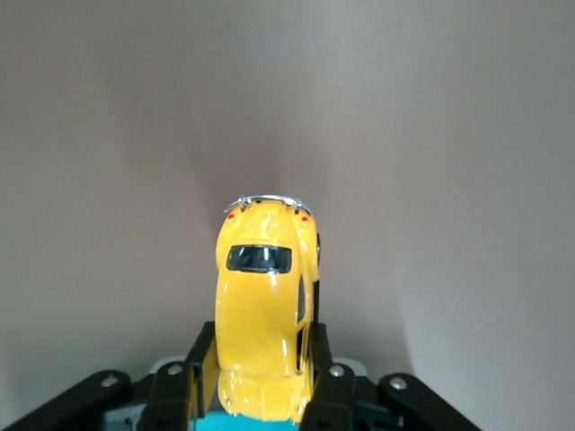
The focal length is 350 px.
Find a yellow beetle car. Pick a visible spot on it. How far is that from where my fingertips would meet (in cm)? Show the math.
Where the fingertips would meet: at (266, 343), depth ≈ 16.4 cm
Yellow beetle car: at (268, 240), depth ≈ 14.2 cm
Ahead = object depth - fingertip depth = 14.2 - 16.4 = -2.2 cm
Right of the fingertips ≈ 0.2 cm
Down from the fingertips ≈ -5.0 cm
Distance = sqrt(ahead^2 + right^2 + down^2) = sqrt((-2.2)^2 + 0.2^2 + (-5.0)^2) = 5.5 cm
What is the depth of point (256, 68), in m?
0.24
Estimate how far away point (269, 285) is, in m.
0.14
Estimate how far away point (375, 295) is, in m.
0.25
